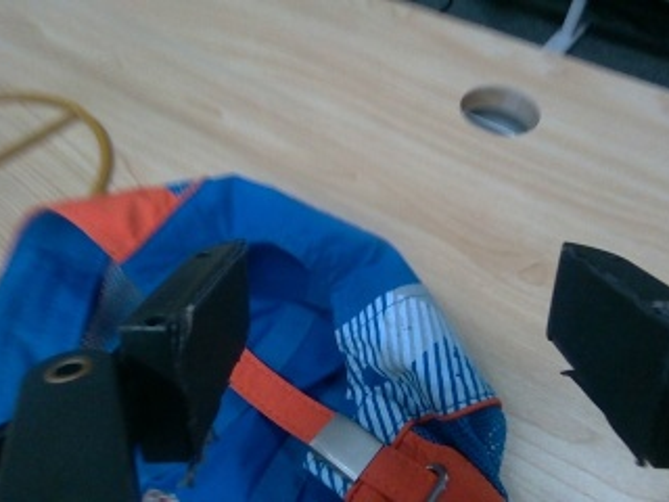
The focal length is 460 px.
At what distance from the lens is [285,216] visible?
174 millimetres

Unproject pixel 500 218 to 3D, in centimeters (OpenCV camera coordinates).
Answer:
(8.6, -1.7, 23.0)

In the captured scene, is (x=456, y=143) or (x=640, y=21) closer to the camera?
(x=456, y=143)

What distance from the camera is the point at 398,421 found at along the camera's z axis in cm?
14.9

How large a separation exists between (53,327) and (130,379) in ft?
0.405

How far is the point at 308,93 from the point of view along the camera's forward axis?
294 mm

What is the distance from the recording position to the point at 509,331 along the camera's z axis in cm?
19.2

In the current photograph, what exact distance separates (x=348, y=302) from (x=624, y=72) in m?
1.570

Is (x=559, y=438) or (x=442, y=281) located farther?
(x=442, y=281)

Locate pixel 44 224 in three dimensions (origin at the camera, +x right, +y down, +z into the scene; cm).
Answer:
(-10.9, -1.0, 17.5)

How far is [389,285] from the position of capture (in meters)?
0.156

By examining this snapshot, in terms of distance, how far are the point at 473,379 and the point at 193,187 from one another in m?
0.125

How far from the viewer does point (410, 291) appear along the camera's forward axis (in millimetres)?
155

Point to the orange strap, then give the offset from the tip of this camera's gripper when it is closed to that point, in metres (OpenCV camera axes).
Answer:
[300,413], offset (-0.025, 0.047, 0.044)

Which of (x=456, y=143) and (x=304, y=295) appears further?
(x=456, y=143)

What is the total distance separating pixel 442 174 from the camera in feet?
0.816

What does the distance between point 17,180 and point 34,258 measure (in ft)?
0.329

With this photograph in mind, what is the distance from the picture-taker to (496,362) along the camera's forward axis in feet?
0.604
